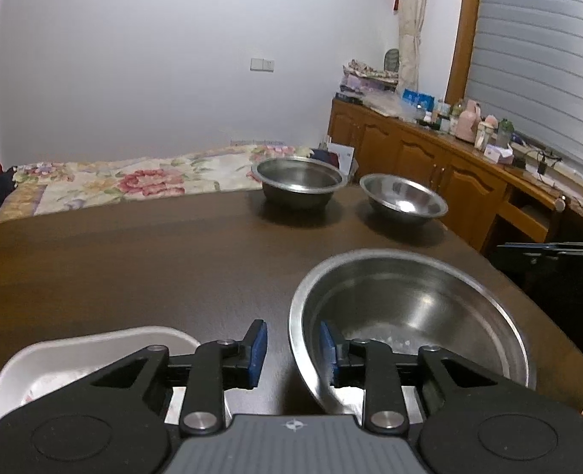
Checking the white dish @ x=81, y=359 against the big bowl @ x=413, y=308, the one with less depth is the white dish.
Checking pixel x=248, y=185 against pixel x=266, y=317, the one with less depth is pixel x=266, y=317.
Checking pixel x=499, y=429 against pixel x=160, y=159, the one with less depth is pixel x=499, y=429.
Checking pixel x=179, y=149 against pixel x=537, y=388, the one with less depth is pixel x=537, y=388.
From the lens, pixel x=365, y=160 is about 2.051 m away.
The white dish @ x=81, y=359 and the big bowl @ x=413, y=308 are 0.248 m apart.
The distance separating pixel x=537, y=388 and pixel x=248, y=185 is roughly 1.105 m.
